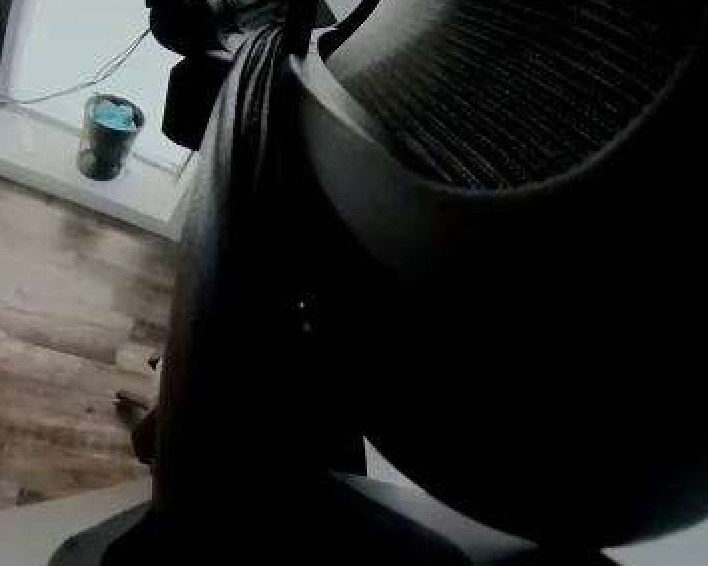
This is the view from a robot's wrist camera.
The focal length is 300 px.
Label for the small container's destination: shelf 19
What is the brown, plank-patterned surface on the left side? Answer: A wood-look floor
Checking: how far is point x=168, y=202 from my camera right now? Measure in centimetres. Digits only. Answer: 111.1
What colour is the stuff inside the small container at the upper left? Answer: Light blue or teal
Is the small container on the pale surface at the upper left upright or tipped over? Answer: Upright
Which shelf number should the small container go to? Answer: Shelf 19
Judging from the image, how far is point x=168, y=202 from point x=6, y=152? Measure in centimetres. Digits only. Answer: 70.0
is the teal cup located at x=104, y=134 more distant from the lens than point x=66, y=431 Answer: yes
